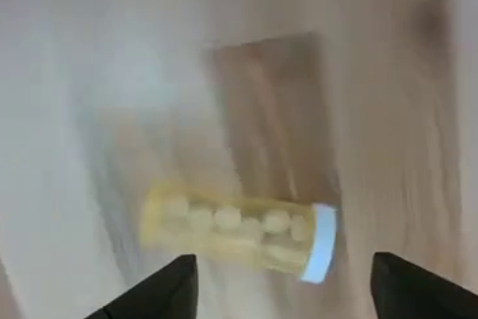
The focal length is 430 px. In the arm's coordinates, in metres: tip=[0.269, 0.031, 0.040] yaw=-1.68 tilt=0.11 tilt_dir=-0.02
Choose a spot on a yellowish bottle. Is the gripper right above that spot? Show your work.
Yellowish bottle: pixel (269, 233)
Going straight down, the gripper lands at: (274, 220)
Gap right in the image ≈ -0.002 m
Gap up in the image ≈ -0.005 m
Image right, in the arm's axes = (cos(yaw), sin(yaw)) = (cos(-1.68), sin(-1.68)) = (-0.109, -0.994)
Image up, in the arm's axes = (-sin(yaw), cos(yaw)) = (0.994, -0.109)
Move = gap right × image right + gap up × image up = -0.002 × (-0.109, -0.994) + (-0.005) × (0.994, -0.109) = (-0.005, 0.003) m
Goal = tip + move = (0.269, 0.031) + (-0.005, 0.003) = (0.264, 0.034) m
Distance to move = √((-0.005)² + 0.003²) = 0.006 m
Lined up (within 0.02 m)? 0.006 < 0.02, so yes
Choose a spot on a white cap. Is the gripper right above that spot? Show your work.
White cap: pixel (321, 255)
Going straight down, the gripper lands at: (274, 220)
Gap right in the image ≈ 0.017 m
Gap up in the image ≈ -0.011 m
Image right, in the arm's axes = (cos(yaw), sin(yaw)) = (cos(-1.68), sin(-1.68)) = (-0.109, -0.994)
Image up, in the arm's axes = (-sin(yaw), cos(yaw)) = (0.994, -0.109)
Move = gap right × image right + gap up × image up = 0.017 × (-0.109, -0.994) + (-0.011) × (0.994, -0.109) = (-0.013, -0.016) m
Goal = tip + move = (0.269, 0.031) + (-0.013, -0.016) = (0.256, 0.015) m
Distance to move = √((-0.013)² + (-0.016)²) = 0.021 m
Lined up (within 0.02 m)? 0.021 ≥ 0.02, so no
